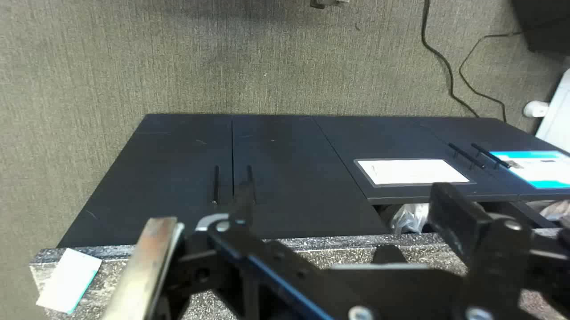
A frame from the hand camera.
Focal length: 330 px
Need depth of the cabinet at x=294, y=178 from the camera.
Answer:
816 millimetres
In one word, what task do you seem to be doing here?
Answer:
Opening
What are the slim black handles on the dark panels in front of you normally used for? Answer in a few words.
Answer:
Pulling doors open
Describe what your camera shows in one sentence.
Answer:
Dark cabinet doors with slim black handles stand against a grey textured surface, with papers on the right, a cable at the upper right, and parts of a black gripper in the foreground.
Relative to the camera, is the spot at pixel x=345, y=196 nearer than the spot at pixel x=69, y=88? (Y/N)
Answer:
Y
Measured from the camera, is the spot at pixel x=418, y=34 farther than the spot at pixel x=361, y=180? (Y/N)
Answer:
Y
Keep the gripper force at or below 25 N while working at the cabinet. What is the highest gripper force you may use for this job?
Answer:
The highest gripper force allowed is 25 N.
